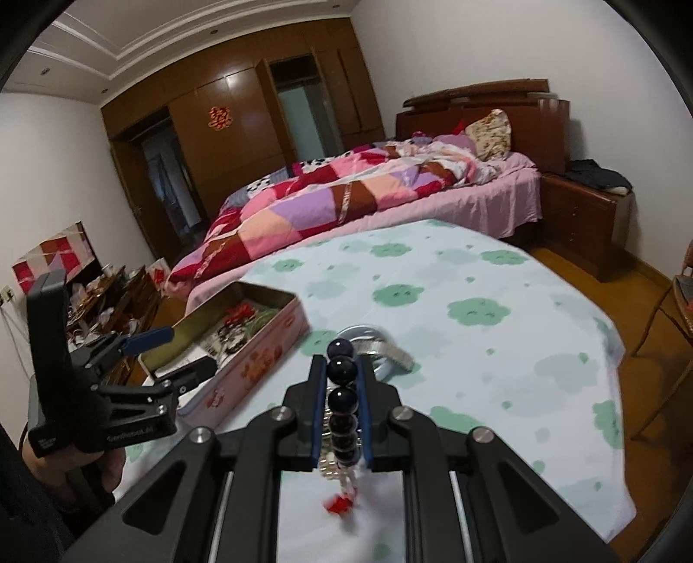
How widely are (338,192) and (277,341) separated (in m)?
0.902

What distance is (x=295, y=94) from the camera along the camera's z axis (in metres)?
3.195

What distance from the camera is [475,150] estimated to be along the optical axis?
130.4 centimetres

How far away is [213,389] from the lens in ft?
0.749

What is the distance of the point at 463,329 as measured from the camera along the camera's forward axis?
10.04 inches

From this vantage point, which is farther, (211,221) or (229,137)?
(211,221)

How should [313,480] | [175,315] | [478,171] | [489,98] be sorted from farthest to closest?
[175,315] > [489,98] > [478,171] > [313,480]

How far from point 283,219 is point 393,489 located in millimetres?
983

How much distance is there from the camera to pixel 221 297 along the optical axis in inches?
15.17

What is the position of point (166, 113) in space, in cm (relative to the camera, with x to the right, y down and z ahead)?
(-236.5, -251.3, 241.6)

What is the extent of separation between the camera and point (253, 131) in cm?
273.4

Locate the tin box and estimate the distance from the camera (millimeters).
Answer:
(277, 342), 296 millimeters

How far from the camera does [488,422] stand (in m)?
0.165

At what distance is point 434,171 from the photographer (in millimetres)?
1155

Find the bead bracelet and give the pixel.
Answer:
[342, 403]

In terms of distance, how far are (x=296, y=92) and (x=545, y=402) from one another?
4.497 meters

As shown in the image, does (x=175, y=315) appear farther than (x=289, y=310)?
Yes

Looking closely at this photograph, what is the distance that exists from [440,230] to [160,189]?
4591mm

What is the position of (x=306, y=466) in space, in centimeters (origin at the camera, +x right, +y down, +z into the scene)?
(-0.9, 5.1, 6.7)
